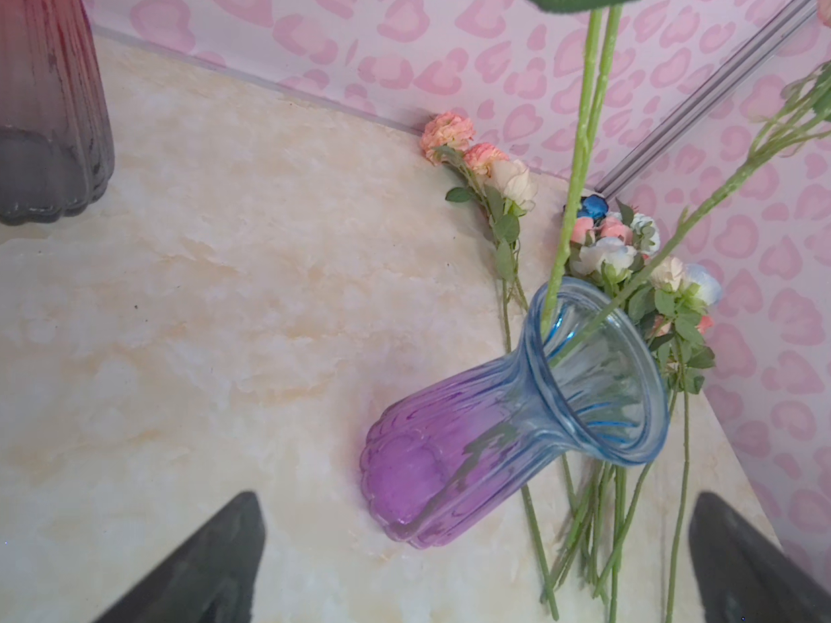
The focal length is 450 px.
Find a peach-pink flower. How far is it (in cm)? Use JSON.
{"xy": [451, 130], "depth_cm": 60.3}
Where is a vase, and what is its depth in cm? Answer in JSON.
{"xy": [459, 443], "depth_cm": 28.6}
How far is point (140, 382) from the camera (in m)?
0.307
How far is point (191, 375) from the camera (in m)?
0.327
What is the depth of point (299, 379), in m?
0.371
